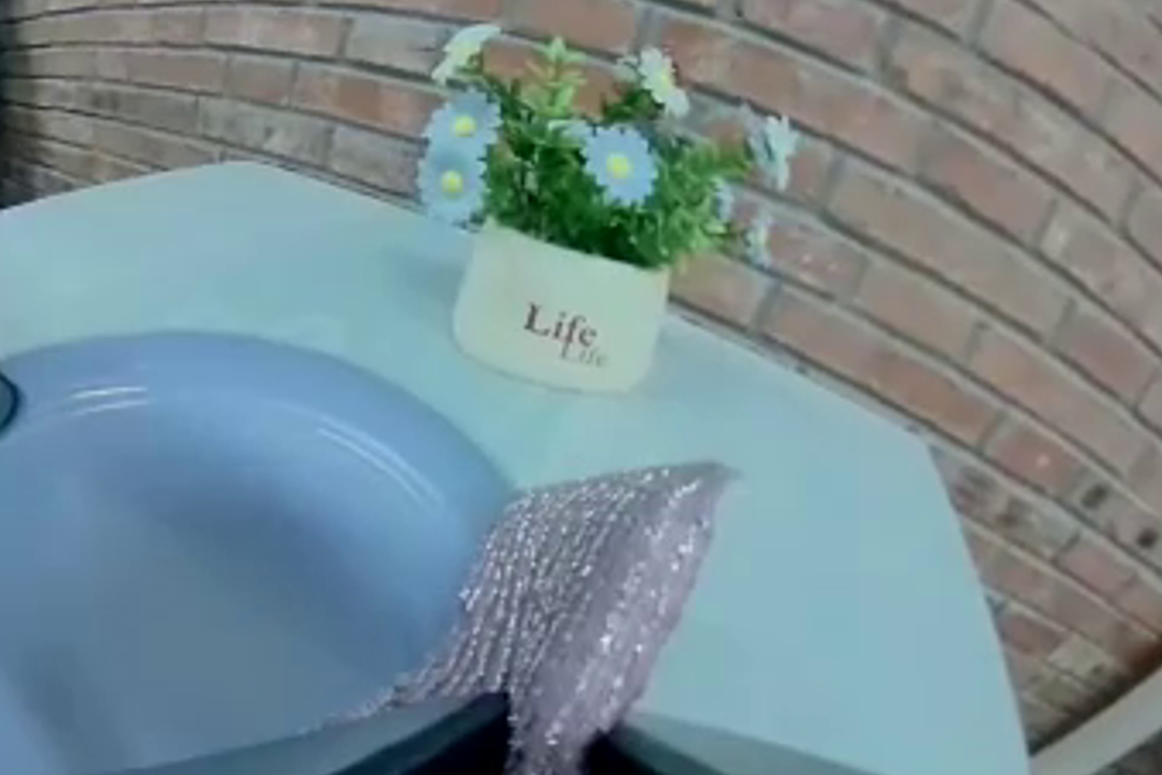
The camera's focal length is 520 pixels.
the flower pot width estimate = 7.2 centimeters
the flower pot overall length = 11.3 centimeters
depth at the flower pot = 26.3 centimeters
